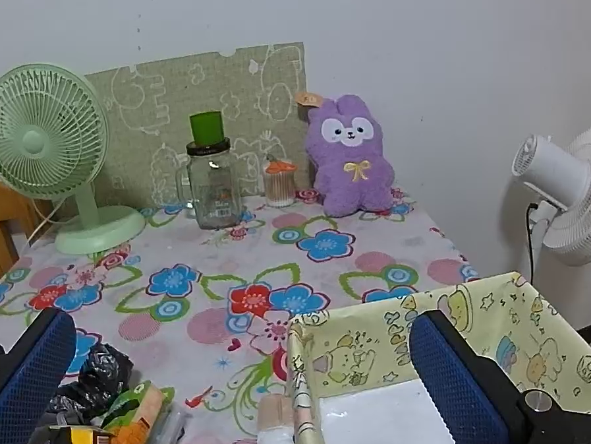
Input: Would a 10 inches slot accommodate the purple plush near (345, 140) widthwise?
Output: Yes
Input: What depth would a depth sensor at the camera report for the purple plush near (345, 140)?
Output: 25.7 inches
